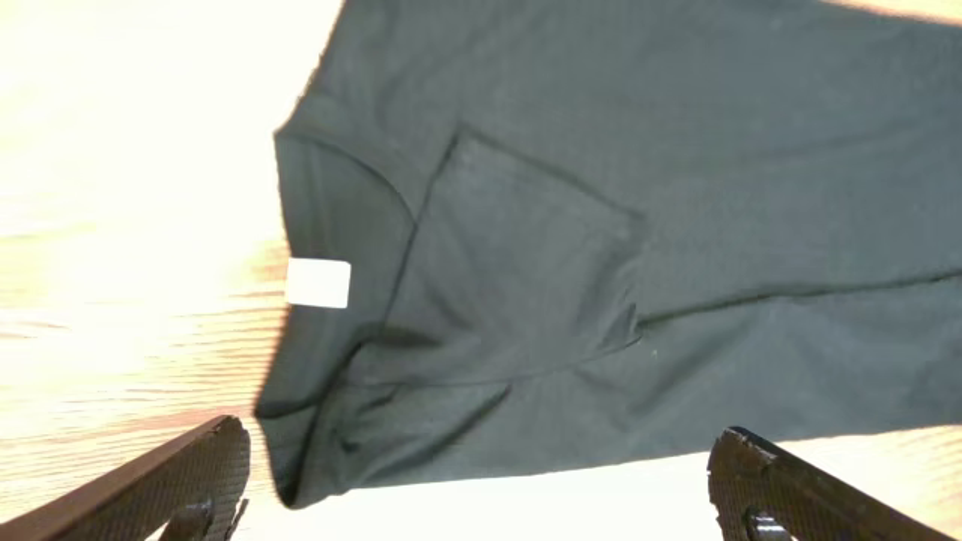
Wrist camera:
[request] Would a 120 mm advance of the TCP along its approach vector fall short of the black T-shirt @ (x=626, y=187)? Write 1 for yes and 0 for no.
[reply] 1
[request] How far must the jaws travel forward to reach the level of the white label @ (x=319, y=277)? Reply in plain English.
[reply] 198 mm or so.
[request] Lateral shift needed to align the end effector with the black T-shirt @ (x=626, y=187)? Reply in plain English.
[reply] Around 100 mm to the right.
[request] how far left or right do the fingers have to go to be in line with the white label @ (x=319, y=277)
Reply in plain English.
[reply] Estimate: 101 mm to the left.
